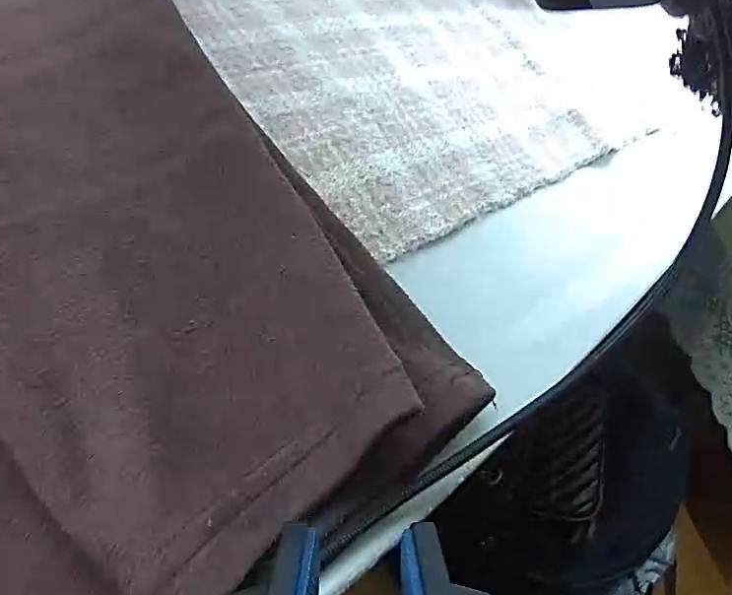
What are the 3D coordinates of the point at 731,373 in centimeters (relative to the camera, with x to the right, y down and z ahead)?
(51.3, 9.1, 74.0)

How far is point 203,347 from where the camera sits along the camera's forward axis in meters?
0.151

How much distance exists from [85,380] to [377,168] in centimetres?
13.0

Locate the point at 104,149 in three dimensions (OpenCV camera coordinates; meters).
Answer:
(-0.075, -0.045, 0.163)

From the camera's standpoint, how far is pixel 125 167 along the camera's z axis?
164 mm

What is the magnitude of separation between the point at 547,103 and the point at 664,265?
10.7 centimetres

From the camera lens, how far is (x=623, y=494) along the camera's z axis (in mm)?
629

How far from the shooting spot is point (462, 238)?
226 millimetres

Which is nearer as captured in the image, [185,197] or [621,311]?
[185,197]

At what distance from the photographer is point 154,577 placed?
0.379 feet

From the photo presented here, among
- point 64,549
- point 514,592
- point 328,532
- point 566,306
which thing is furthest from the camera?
point 514,592

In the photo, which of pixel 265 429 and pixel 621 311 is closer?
pixel 265 429

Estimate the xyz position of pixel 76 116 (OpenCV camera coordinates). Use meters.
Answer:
(-0.086, -0.057, 0.163)

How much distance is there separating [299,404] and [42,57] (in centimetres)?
13.8

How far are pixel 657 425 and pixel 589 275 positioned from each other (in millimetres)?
549

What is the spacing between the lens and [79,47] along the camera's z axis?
0.572 ft

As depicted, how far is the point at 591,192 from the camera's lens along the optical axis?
29.2cm

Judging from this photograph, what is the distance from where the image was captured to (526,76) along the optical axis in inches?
12.35

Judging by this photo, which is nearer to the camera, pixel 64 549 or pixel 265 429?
pixel 64 549

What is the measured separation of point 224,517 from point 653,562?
28.89 inches

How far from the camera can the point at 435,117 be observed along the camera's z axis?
0.253 m

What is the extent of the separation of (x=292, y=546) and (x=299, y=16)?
0.715 feet

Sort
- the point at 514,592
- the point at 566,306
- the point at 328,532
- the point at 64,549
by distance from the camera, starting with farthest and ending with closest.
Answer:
the point at 514,592
the point at 566,306
the point at 328,532
the point at 64,549
